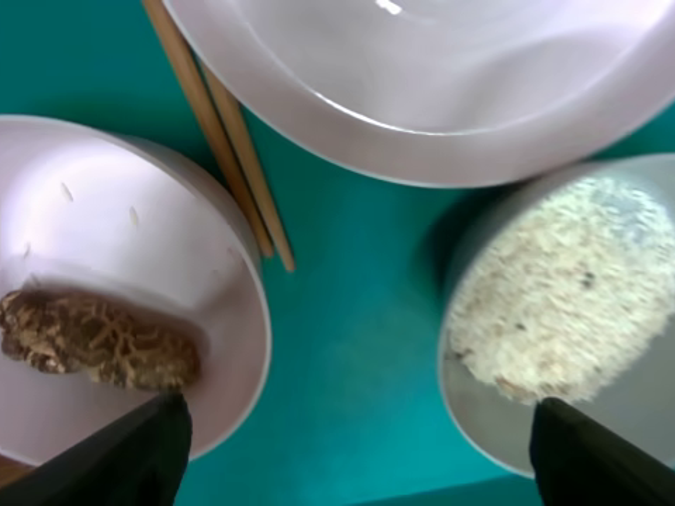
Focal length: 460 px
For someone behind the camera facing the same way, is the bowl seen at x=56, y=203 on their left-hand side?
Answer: Yes.
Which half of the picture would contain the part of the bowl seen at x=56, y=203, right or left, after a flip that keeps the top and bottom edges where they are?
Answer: Right.
